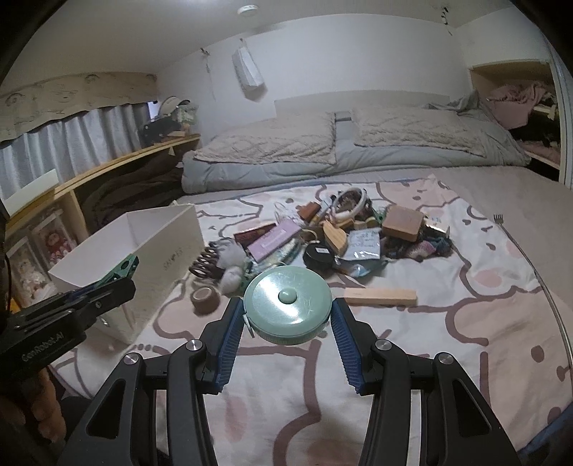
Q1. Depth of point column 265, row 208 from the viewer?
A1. 635 mm

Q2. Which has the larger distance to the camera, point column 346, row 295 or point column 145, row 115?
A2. point column 145, row 115

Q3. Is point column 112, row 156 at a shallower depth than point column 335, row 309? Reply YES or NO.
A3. NO

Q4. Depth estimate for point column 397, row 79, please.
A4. 936 mm

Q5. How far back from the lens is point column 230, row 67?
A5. 1034 mm

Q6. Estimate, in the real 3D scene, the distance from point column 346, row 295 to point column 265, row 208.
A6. 423 mm

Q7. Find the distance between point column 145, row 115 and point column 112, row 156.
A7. 476 mm

